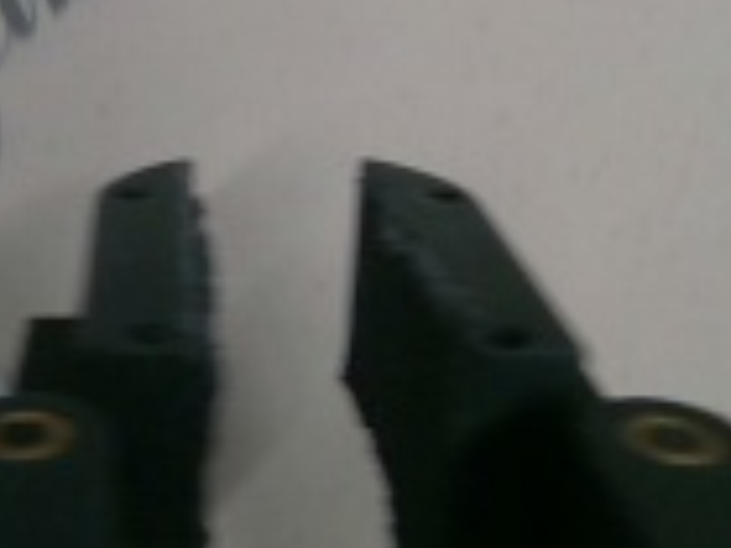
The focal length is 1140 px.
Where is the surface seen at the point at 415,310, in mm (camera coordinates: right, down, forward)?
(3, 2, 83)

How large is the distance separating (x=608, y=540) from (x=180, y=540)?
0.091ft

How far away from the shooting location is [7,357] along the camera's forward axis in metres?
0.12

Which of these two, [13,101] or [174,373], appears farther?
[13,101]

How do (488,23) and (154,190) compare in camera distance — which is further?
(488,23)

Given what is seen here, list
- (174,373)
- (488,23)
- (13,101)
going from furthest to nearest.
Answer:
(488,23) → (13,101) → (174,373)

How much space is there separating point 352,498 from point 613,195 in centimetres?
5.2

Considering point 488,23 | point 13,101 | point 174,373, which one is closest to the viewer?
point 174,373

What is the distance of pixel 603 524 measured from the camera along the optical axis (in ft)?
0.23

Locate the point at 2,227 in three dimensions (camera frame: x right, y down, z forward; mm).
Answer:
(-43, -5, 129)

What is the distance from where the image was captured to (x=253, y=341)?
134mm

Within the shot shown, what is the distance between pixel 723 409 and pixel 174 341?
0.09 m

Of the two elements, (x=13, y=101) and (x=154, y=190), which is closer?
(x=154, y=190)

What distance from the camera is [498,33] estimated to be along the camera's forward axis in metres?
0.15

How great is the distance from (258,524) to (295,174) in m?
0.04

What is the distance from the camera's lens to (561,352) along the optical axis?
0.08 metres

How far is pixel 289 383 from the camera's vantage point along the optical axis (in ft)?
0.44

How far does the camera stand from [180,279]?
80 millimetres

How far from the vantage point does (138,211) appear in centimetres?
8.8

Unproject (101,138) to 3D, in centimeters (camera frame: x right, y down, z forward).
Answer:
(-3.2, -1.7, 13.6)

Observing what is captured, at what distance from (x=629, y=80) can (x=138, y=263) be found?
0.09 metres

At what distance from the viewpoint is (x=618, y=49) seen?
0.518 feet
